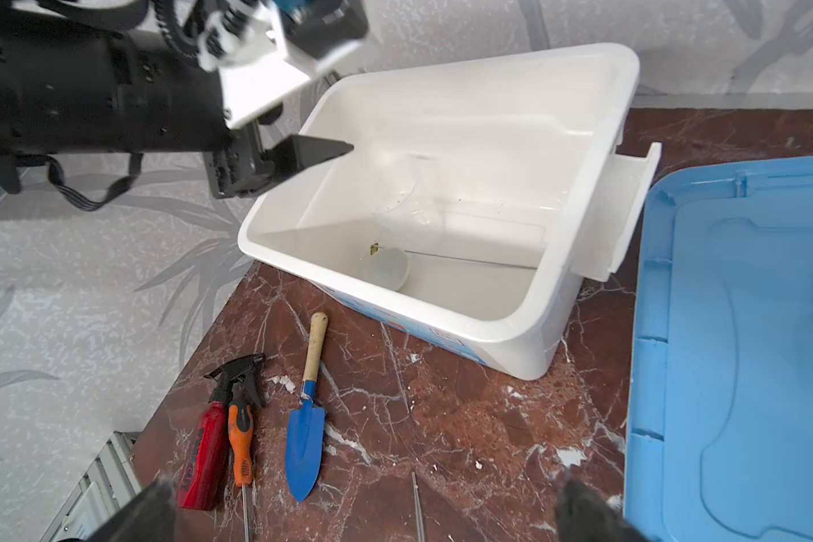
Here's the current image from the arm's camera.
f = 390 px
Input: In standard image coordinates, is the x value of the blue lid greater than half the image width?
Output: yes
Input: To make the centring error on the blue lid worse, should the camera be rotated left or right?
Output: left
